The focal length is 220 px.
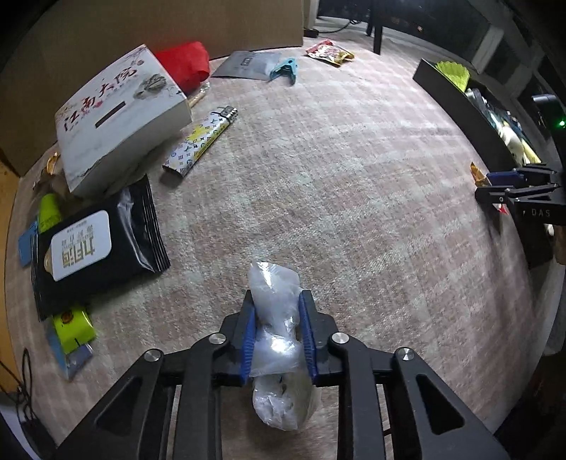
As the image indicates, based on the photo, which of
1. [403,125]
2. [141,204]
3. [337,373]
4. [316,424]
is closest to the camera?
[337,373]

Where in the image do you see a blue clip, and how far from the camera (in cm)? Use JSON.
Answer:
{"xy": [284, 69], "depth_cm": 18.6}

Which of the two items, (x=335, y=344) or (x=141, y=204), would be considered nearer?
(x=335, y=344)

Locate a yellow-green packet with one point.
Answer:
[72, 329]

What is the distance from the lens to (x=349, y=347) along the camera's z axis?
70mm

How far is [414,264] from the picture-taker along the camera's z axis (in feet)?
0.430

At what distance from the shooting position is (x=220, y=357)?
0.069 meters

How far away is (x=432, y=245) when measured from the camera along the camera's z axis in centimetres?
13.6

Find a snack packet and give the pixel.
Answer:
(328,53)

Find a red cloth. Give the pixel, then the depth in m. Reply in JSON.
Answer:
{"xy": [184, 65], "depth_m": 0.152}

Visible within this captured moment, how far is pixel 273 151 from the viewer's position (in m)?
0.152

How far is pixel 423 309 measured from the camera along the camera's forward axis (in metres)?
0.121

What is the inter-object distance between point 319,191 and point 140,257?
12.5cm

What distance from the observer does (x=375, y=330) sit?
0.384ft

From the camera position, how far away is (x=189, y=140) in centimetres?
14.4

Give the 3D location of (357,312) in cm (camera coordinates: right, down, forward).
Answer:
(4.6, 4.5, 12.0)

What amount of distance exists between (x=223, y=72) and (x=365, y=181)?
0.196 meters

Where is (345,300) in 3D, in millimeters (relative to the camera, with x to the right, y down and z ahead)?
(39, 37, 122)

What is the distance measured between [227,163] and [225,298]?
0.093 m

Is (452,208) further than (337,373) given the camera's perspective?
Yes

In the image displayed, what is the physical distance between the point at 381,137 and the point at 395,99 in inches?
3.59

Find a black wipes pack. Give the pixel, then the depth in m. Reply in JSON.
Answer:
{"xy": [95, 247], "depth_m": 0.110}

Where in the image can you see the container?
(460, 105)
